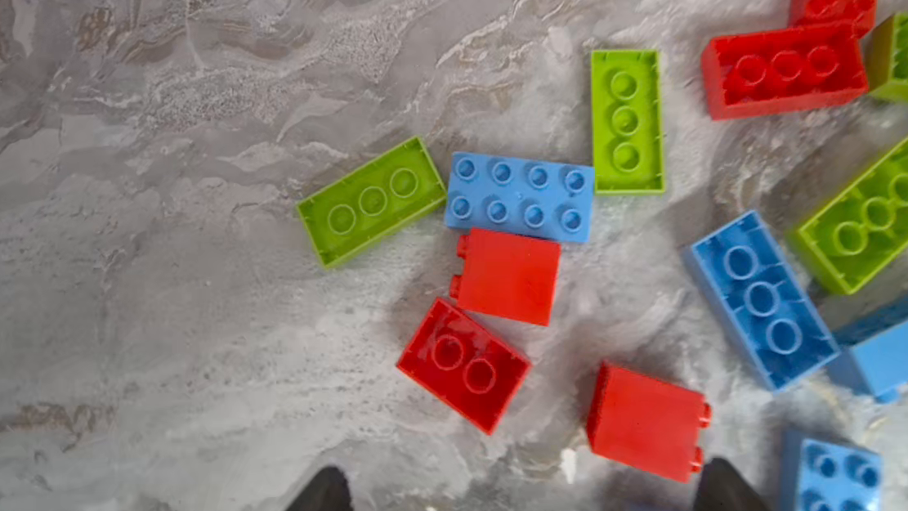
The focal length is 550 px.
The blue brick near <513, 195>: which way does the blue lego near <742, 271> have to move to get there, right or left?
(A) left (B) right
A
Is the green brick near <393, 189> thinner than 5 cm across?
(A) No (B) Yes
B
The blue lego near <742, 271> is where the green brick near <393, 189> has to end up. Which way does it move, left or right?
(A) left (B) right
B
To place the blue lego near <742, 271> at the green brick near <393, 189>, would a person move it down or up in the picture?
(A) down (B) up
B
